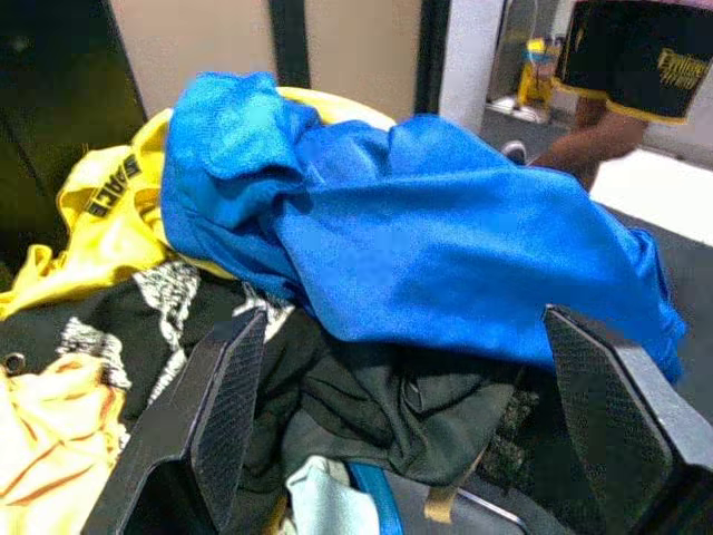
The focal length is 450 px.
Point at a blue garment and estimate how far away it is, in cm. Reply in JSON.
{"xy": [404, 233], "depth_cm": 20.7}
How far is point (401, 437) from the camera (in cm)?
20.1
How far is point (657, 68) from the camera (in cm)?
84.4
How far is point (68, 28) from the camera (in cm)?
29.8
